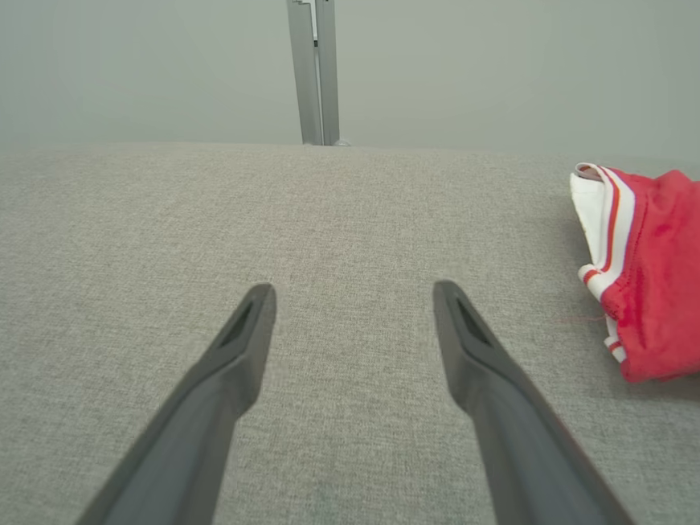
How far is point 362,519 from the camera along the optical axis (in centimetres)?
15.2

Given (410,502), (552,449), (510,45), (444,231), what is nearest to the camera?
(552,449)

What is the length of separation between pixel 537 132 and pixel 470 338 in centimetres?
71.3

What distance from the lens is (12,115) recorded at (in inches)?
31.21

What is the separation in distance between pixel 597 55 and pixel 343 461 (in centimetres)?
70.8

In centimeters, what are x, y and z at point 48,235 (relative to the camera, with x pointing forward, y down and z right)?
(29.1, -2.0, -22.5)

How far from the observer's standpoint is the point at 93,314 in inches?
8.96

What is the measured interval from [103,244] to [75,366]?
10.7 centimetres

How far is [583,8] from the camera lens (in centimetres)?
57.3

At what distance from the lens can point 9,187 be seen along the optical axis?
0.361 meters

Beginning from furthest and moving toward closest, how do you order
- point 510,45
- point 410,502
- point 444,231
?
point 510,45 → point 444,231 → point 410,502

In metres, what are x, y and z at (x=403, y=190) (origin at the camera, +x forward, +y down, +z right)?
(0.329, -0.059, 0.046)

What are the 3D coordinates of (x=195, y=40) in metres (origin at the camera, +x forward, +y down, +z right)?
(0.661, -0.375, -0.258)

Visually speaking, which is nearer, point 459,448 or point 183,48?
point 459,448

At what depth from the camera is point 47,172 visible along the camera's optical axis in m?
0.387

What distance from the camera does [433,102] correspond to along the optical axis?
0.687 meters

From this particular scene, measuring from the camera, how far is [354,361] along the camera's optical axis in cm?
20.2

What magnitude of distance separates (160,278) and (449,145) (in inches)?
23.90

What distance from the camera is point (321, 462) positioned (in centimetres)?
16.7

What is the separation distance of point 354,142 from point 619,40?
1.441ft

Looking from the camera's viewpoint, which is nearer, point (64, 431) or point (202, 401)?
point (202, 401)

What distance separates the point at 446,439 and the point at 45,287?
25.4cm

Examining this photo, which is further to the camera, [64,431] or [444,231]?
[444,231]
